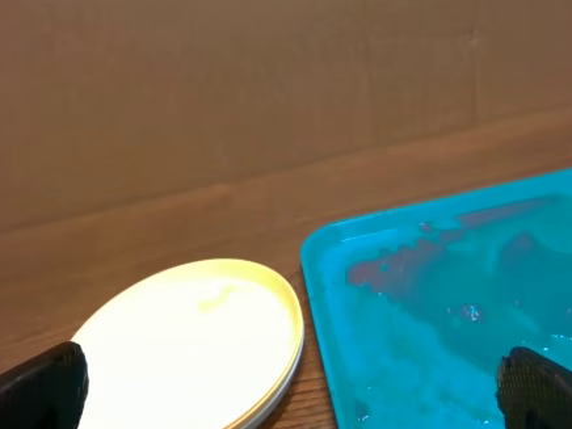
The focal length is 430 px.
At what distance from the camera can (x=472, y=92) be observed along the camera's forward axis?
0.601 meters

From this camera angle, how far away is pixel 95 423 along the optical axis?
289mm

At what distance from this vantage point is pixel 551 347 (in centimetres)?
27.2

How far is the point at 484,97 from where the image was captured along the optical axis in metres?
0.606

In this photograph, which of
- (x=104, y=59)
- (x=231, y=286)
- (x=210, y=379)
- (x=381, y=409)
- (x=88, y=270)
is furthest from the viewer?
(x=104, y=59)

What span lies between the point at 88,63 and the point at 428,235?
466 millimetres

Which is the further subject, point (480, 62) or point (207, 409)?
point (480, 62)

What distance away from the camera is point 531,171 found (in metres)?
0.472

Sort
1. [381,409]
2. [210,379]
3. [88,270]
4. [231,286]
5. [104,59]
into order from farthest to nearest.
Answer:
[104,59] > [88,270] > [231,286] > [210,379] > [381,409]

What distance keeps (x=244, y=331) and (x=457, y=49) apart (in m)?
0.478

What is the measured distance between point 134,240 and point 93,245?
0.055 m

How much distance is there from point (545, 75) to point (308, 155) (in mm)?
357

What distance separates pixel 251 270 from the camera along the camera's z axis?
14.74 inches

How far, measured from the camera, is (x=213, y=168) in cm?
62.4

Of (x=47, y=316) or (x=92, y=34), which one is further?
(x=92, y=34)

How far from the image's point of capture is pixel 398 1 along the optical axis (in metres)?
0.540

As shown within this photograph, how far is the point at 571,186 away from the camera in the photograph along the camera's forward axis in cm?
42.2

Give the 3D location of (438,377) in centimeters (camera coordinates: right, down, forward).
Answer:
(9.9, 10.5, 27.2)

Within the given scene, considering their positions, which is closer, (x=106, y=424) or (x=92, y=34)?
(x=106, y=424)

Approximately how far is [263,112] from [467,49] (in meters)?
0.293

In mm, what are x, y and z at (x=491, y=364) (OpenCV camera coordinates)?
(133, 97, 271)

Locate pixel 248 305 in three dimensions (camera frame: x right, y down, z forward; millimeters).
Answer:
(-31, 76, 358)
